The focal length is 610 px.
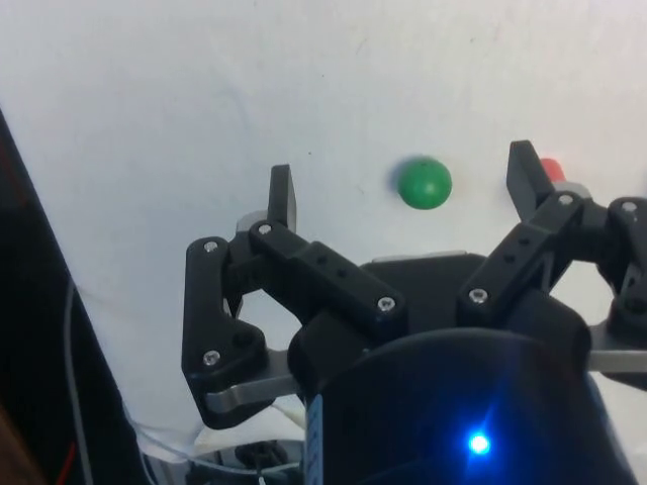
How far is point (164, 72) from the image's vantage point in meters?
0.489

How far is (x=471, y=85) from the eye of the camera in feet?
1.564

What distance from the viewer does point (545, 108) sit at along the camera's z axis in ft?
1.590

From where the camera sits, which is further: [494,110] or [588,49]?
[494,110]

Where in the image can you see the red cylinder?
(551, 169)

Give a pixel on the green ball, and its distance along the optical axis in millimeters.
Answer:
(425,184), 492 millimeters

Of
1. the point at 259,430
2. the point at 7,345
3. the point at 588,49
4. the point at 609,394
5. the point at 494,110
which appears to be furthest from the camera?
the point at 7,345

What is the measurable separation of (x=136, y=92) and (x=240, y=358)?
41.5cm

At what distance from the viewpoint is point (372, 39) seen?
460 mm

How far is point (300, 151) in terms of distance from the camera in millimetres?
524

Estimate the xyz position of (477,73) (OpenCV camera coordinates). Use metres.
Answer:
(0.116, -0.137, 0.470)

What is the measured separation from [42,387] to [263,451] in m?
0.683

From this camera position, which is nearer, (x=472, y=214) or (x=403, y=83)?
(x=403, y=83)

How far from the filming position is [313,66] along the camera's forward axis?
0.476 m

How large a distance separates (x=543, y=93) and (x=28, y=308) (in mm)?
1181

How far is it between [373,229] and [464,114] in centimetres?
13.7

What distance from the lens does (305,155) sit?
0.527 metres

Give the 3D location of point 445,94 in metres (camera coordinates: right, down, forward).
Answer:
(0.094, -0.125, 0.483)

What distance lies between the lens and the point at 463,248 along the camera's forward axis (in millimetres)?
579
